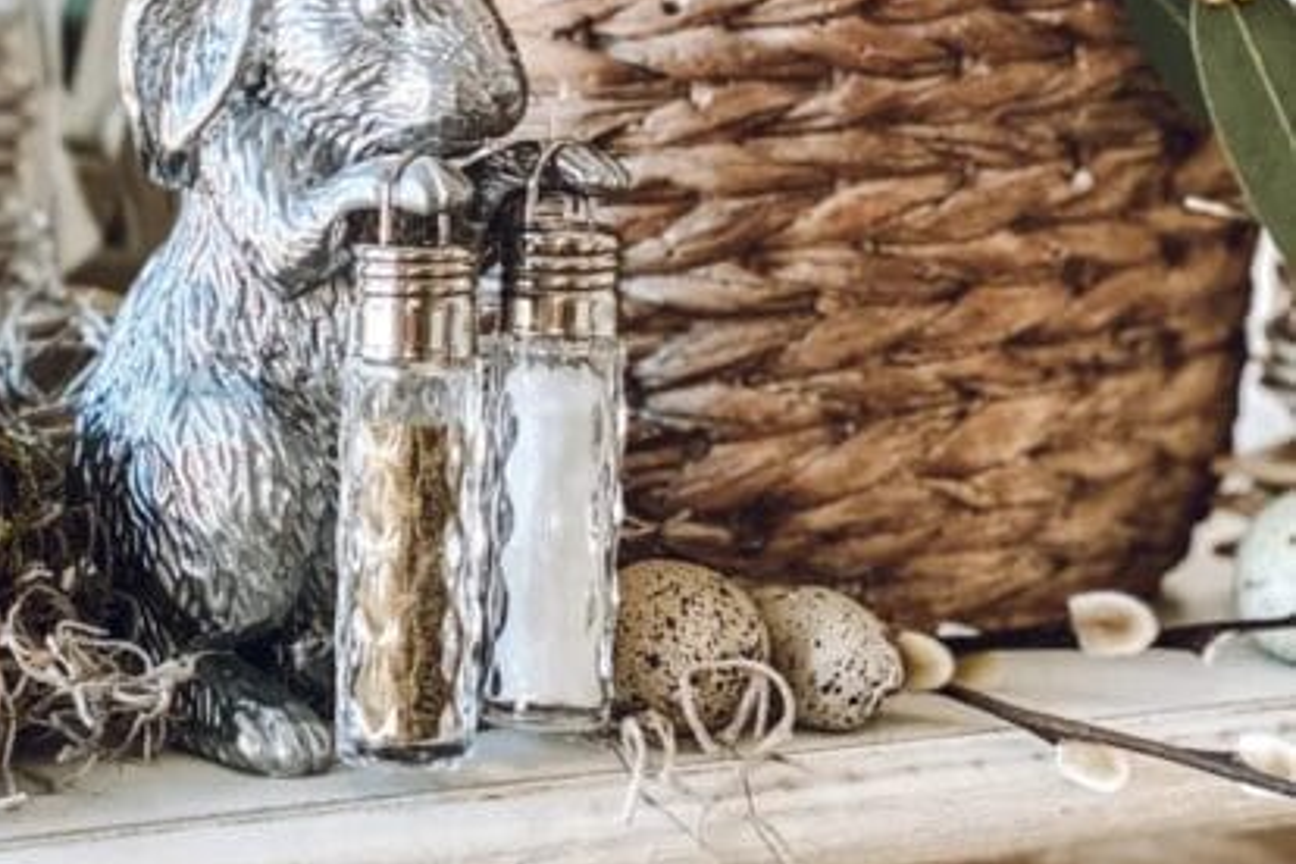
Between the glass pepper shaker at x=411, y=508 and the spot at pixel x=1097, y=399, the nearer to the camera turns out to be the glass pepper shaker at x=411, y=508.
Seen from the camera, the glass salt shaker at x=555, y=471 lies at a depth of 0.743 m.
The straight-line distance between the silver bunny figurine at x=264, y=277 and the glass salt shaker at x=555, y=471 is 0.055 m.
